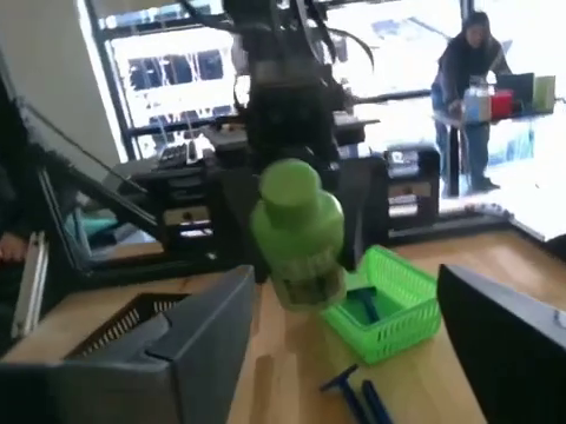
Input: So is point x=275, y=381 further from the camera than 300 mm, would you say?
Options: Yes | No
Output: Yes
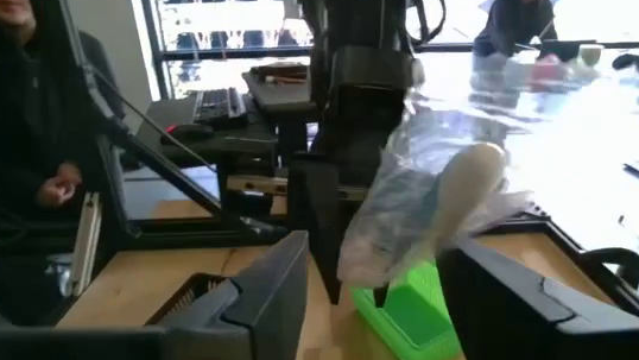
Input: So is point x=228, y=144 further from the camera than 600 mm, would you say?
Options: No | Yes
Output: No
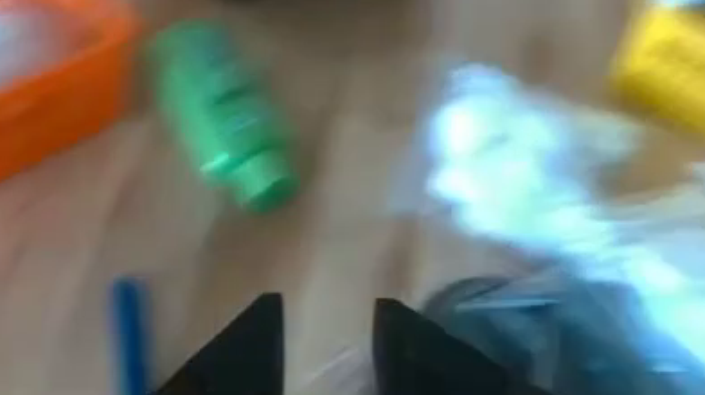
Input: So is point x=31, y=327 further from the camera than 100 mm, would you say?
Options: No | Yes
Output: Yes
